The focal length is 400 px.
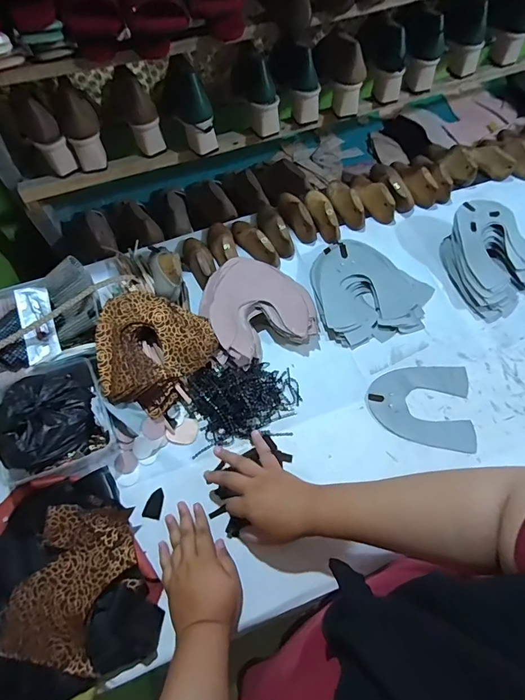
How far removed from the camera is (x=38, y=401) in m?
0.578

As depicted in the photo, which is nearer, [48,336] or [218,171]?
[48,336]

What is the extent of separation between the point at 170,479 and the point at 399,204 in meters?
0.689

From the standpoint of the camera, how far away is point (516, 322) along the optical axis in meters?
0.722

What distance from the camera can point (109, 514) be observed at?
1.817 ft

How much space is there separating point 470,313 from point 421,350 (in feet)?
0.427

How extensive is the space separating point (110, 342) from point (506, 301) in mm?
703

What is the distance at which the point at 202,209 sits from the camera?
40.01 inches

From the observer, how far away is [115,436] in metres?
0.638

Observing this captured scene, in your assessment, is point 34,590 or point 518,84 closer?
point 34,590

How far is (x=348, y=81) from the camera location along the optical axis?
0.794 metres

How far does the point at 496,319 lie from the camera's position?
726mm

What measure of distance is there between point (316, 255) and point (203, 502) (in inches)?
20.14

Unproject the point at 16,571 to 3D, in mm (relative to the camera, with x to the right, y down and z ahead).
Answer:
(-340, 306, 548)

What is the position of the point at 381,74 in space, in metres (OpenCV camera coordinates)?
(0.248, -0.572, 0.826)

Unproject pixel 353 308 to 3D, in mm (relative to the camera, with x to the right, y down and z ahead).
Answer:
(167, -76, 727)

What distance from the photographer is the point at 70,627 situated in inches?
19.83

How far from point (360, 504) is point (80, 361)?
463 mm

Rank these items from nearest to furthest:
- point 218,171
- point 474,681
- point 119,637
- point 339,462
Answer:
1. point 474,681
2. point 119,637
3. point 339,462
4. point 218,171

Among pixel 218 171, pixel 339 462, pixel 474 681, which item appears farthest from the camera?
pixel 218 171

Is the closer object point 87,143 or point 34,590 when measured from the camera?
point 34,590

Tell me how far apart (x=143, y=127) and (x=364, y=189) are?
45.2cm

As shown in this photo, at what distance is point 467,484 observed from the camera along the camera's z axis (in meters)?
0.406
